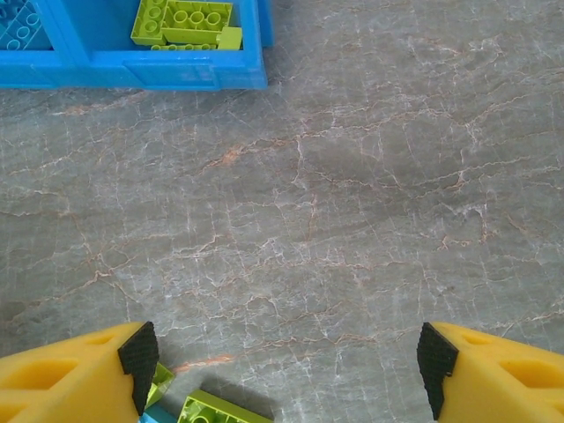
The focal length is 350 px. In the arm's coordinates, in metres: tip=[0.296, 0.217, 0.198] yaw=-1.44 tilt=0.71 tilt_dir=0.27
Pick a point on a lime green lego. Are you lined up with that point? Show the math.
Lime green lego: at (203, 407)
Where the gripper would land if lowered straight down: (314, 311)
Offset right in the image ≈ -0.079 m
Offset up in the image ≈ -0.066 m
Image right, in the arm's axes = (cos(yaw), sin(yaw)) = (cos(-1.44), sin(-1.44)) = (0.130, -0.991)
Image up, in the arm's axes = (-sin(yaw), cos(yaw)) = (0.991, 0.130)
Move = offset right * image right + offset up * image up = -0.079 * (0.130, -0.991) + (-0.066) * (0.991, 0.130) = (-0.076, 0.070) m
Goal = tip + move = (0.296, 0.217) + (-0.076, 0.070) = (0.220, 0.287) m
Length of the move = sqrt((-0.076)^2 + 0.070^2) = 0.103 m
Lined up (within 0.02 m)? 0.103 >= 0.02, so no
